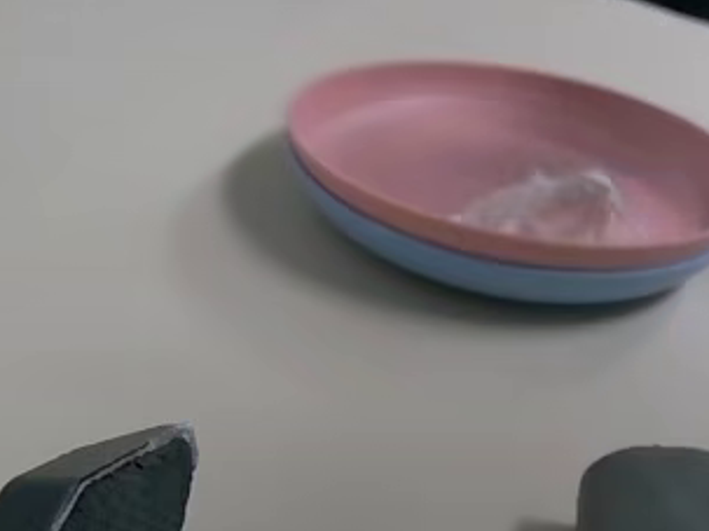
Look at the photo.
Which object, the spot at pixel [436, 389] or the spot at pixel [422, 136], has more distance to the camera?
Answer: The spot at pixel [422, 136].
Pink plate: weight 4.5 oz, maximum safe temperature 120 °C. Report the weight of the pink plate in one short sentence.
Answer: The pink plate weighs 4.5 oz.
Which has the lower depth value, the spot at pixel [698, 478] or the spot at pixel [347, 155]?
Answer: The spot at pixel [698, 478].
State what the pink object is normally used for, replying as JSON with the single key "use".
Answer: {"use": "holding or serving food"}
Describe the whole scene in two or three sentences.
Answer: A pink plate is stacked on a blue plate on a pale, plain surface. Something crumpled, whitish and partly see-through lies in the pink plate. Two dark gripper fingers show at the bottom edge of the view.
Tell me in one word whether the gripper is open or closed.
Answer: Open
What is the distance between the camera and the light blue plate seen at [471, 263]? A rough figure will do. Say it as you would aloud.
Answer: Thirty centimetres.
